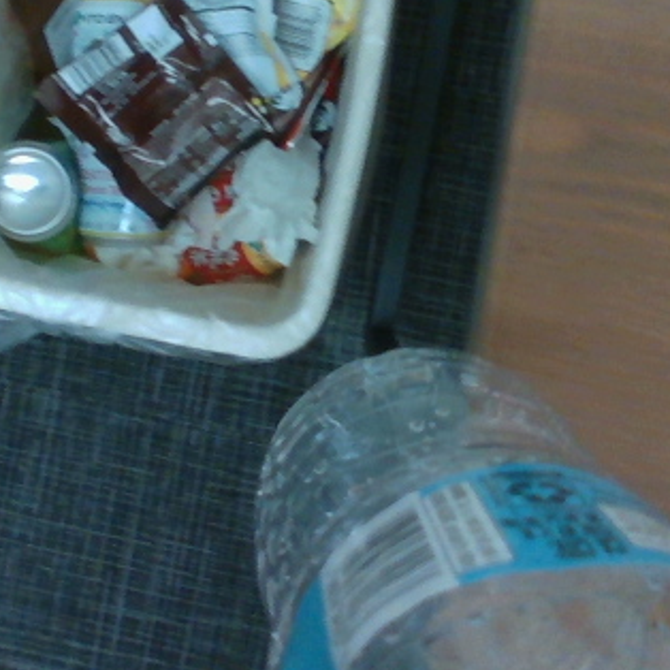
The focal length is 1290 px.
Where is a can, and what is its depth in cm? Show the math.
Location: (30, 193)
Opposite edges: (30, 141), (30, 248)
Apparent span = 248 − 141 = 107 px
Real span ≈ 5.9 cm
Distance from the camera = focal length × real span ÷ apparent span = 1290 × 5.9 ÷ 107 = 71.1 cm
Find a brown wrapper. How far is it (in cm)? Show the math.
Location: (158, 97)
Opposite edges: (103, 40), (216, 171)
Apparent span = √((216 − 103)² + (171 − 40)²) = 173 px
Real span ≈ 9.5 cm
Distance from the camera = focal length × real span ÷ apparent span = 1290 × 9.5 ÷ 173 = 70.8 cm
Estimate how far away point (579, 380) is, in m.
0.30
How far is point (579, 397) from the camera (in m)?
0.30
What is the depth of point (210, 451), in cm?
103.3
